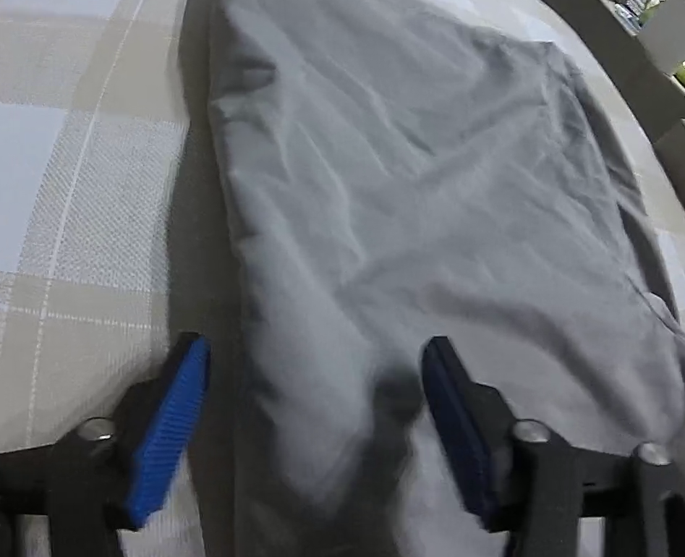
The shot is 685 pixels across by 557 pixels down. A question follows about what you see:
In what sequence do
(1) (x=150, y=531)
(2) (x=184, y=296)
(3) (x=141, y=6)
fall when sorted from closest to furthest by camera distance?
(1) (x=150, y=531) < (2) (x=184, y=296) < (3) (x=141, y=6)

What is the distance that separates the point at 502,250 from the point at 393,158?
0.07m

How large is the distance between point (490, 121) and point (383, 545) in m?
0.21

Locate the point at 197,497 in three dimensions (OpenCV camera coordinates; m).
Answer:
(-0.045, 0.072, 0.126)

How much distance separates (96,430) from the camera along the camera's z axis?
0.247 ft

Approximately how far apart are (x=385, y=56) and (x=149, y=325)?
0.17 m

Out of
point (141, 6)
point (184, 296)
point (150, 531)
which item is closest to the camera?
point (150, 531)

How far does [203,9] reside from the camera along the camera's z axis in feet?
0.75

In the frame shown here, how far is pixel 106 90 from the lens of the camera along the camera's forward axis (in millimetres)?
177

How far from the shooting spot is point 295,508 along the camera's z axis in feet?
0.38

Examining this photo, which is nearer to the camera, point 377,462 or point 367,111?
point 377,462

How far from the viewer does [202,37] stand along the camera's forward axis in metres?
0.22

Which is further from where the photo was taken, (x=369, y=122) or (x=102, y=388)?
(x=369, y=122)

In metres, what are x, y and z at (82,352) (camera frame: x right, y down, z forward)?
(-0.086, 0.027, 0.130)

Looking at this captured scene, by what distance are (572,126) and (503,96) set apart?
62 millimetres

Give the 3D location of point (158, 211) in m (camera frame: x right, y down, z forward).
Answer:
(-0.073, -0.025, 0.163)

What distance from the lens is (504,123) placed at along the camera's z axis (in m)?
0.23

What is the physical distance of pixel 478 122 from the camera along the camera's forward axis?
22.6 cm

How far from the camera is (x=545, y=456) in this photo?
0.245ft

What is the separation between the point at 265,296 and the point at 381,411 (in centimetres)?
5.2

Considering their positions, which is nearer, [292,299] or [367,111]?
[292,299]

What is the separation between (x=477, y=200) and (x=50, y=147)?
7.64 inches

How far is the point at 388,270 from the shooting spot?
0.17 meters
